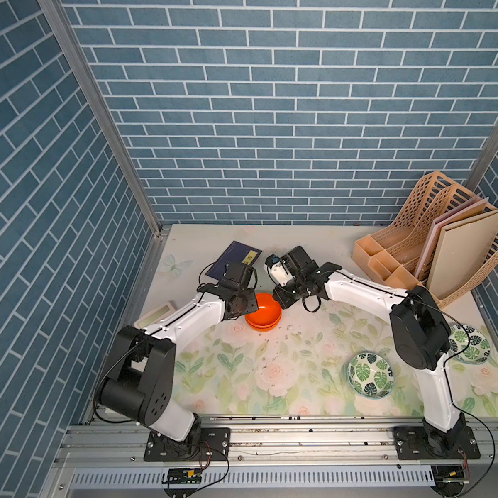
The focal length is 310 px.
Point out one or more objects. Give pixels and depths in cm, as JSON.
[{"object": "beige folder front", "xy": [463, 246], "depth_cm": 96.5}, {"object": "aluminium front rail", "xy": [81, 446], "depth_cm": 76.1}, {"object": "pink folder behind", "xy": [423, 267], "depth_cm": 94.0}, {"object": "dark blue book", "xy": [236, 252], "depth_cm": 114.4}, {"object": "orange plastic file rack", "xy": [392, 253], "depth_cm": 110.2}]
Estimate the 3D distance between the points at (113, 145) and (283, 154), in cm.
53.8
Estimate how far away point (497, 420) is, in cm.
81.3
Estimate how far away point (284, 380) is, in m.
0.849
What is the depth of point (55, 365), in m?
0.729
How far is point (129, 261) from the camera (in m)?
1.079
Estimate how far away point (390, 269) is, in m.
1.019
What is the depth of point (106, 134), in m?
0.930
